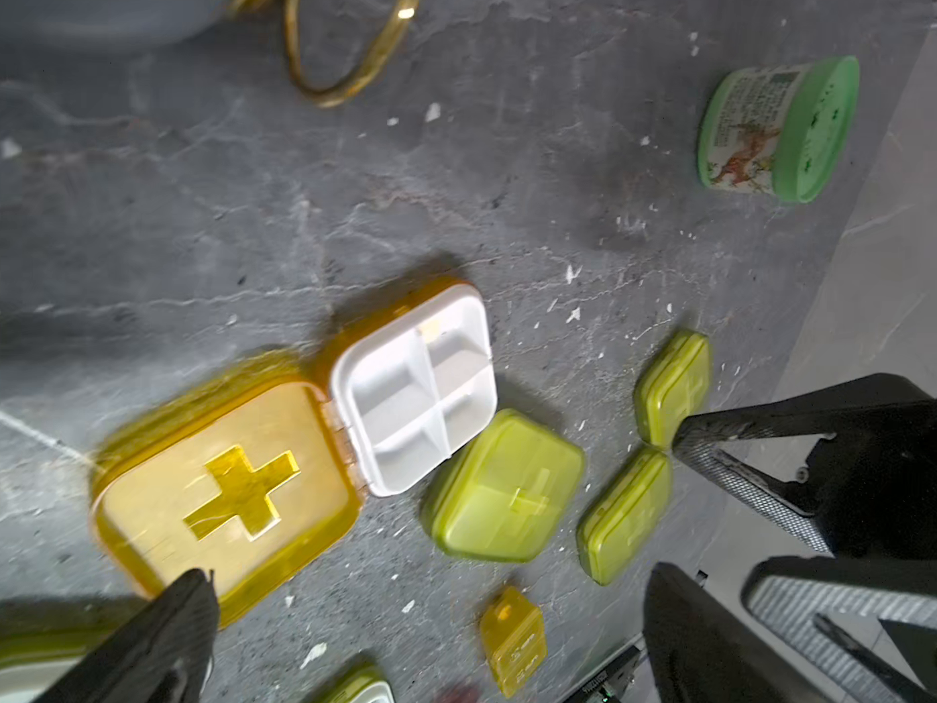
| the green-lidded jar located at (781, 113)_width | 75 mm |
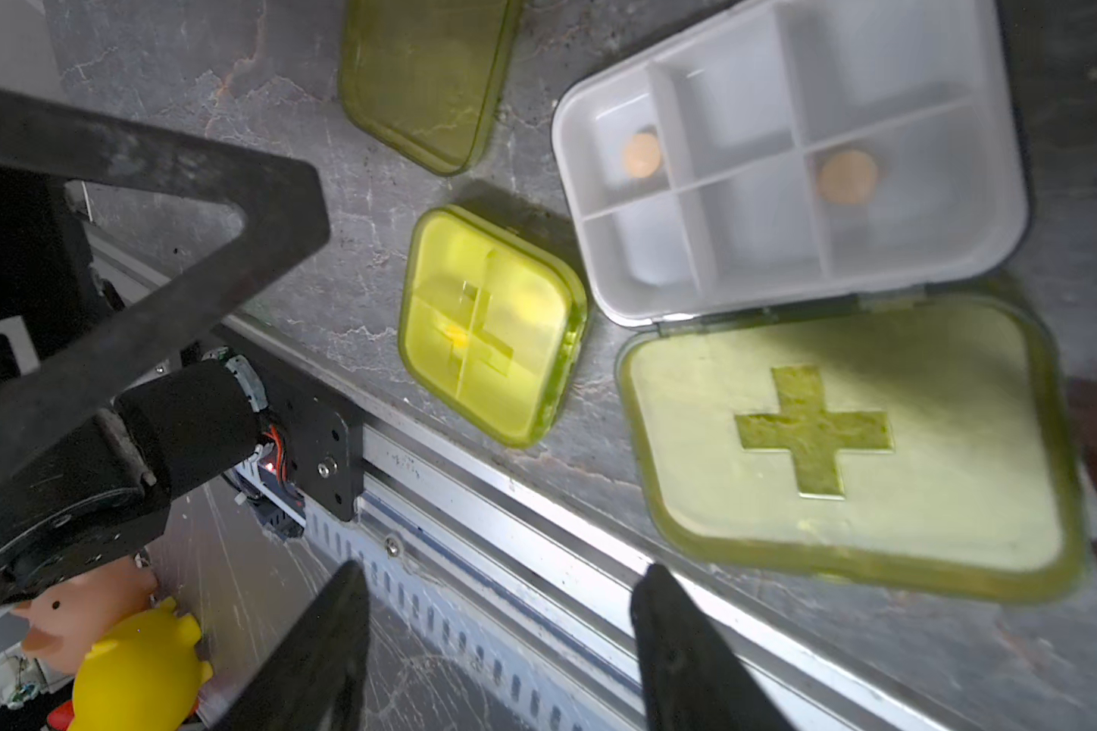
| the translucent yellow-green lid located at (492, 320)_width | 70 mm |
